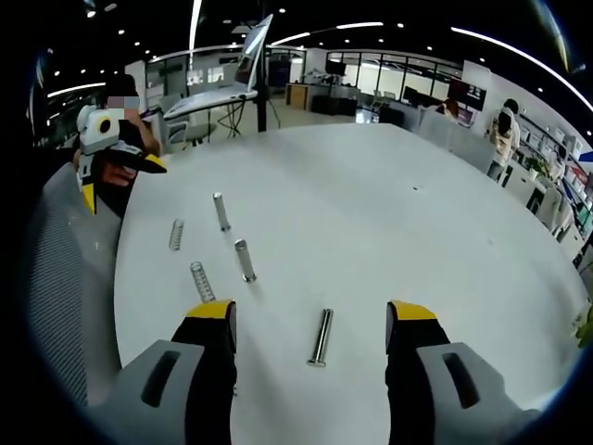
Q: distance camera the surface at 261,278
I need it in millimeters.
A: 210
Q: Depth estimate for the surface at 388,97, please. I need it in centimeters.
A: 382.0
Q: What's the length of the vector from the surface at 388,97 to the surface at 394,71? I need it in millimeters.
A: 881
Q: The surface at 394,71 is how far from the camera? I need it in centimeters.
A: 357.8
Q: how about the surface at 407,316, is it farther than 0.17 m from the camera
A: Nope
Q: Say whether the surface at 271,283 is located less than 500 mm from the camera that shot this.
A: Yep
